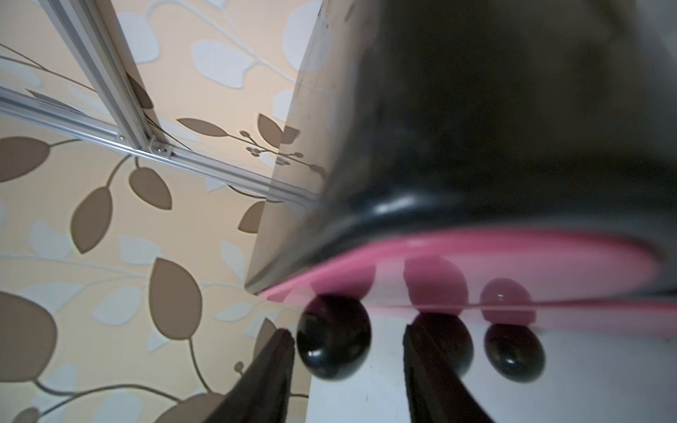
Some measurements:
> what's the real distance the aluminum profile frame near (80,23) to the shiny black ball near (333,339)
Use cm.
37.1
